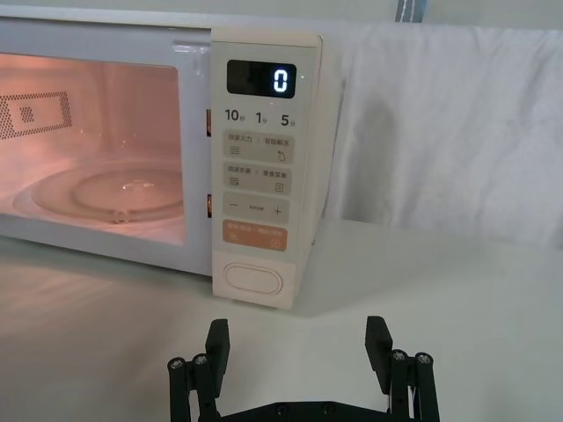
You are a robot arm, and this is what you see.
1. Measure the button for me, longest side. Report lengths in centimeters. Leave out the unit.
5.6
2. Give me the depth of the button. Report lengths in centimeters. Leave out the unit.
32.6
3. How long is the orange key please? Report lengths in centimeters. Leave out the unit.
5.9
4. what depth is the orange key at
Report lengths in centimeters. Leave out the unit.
30.6
